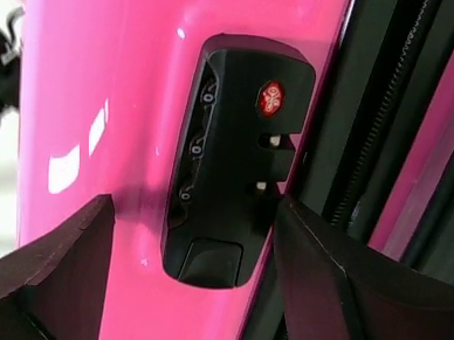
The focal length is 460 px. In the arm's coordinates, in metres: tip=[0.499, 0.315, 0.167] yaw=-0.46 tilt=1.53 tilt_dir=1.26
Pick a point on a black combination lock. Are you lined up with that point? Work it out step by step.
Black combination lock: pixel (227, 165)
Going straight down, the gripper lands at: (191, 201)
Error right in the picture ≈ 0.025 m
Error up in the picture ≈ 0.000 m
Picture right, in the arm's axes = (cos(yaw), sin(yaw)) = (cos(-0.46), sin(-0.46)) = (0.896, -0.444)
Picture up, in the arm's axes = (-sin(yaw), cos(yaw)) = (0.444, 0.896)
Move = error right · picture right + error up · picture up = 0.025 · (0.896, -0.444) + 0.000 · (0.444, 0.896) = (0.022, -0.011) m
Target = tip + move = (0.499, 0.315) + (0.022, -0.011) = (0.521, 0.304) m
Length of the move = √(0.022² + (-0.011)²) = 0.025 m
Lined up (within 0.02 m)? 0.025 ≥ 0.02, so no
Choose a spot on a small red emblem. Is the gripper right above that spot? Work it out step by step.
Small red emblem: pixel (273, 96)
Going straight down, the gripper lands at: (191, 201)
Error right in the picture ≈ 0.043 m
Error up in the picture ≈ 0.013 m
Picture right, in the arm's axes = (cos(yaw), sin(yaw)) = (cos(-0.46), sin(-0.46)) = (0.896, -0.444)
Picture up, in the arm's axes = (-sin(yaw), cos(yaw)) = (0.444, 0.896)
Move = error right · picture right + error up · picture up = 0.043 · (0.896, -0.444) + 0.013 · (0.444, 0.896) = (0.044, -0.007) m
Target = tip + move = (0.499, 0.315) + (0.044, -0.007) = (0.543, 0.308) m
Length of the move = √(0.044² + (-0.007)²) = 0.045 m
Lined up (within 0.02 m)? 0.045 ≥ 0.02, so no
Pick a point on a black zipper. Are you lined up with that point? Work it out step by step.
Black zipper: pixel (420, 23)
Going straight down, the gripper lands at: (191, 201)
Error right in the picture ≈ 0.063 m
Error up in the picture ≈ 0.031 m
Picture right, in the arm's axes = (cos(yaw), sin(yaw)) = (cos(-0.46), sin(-0.46)) = (0.896, -0.444)
Picture up, in the arm's axes = (-sin(yaw), cos(yaw)) = (0.444, 0.896)
Move = error right · picture right + error up · picture up = 0.063 · (0.896, -0.444) + 0.031 · (0.444, 0.896) = (0.070, 0.000) m
Target = tip + move = (0.499, 0.315) + (0.070, 0.000) = (0.569, 0.315) m
Length of the move = √(0.070² + 0.000²) = 0.070 m
Lined up (within 0.02 m)? 0.070 ≥ 0.02, so no
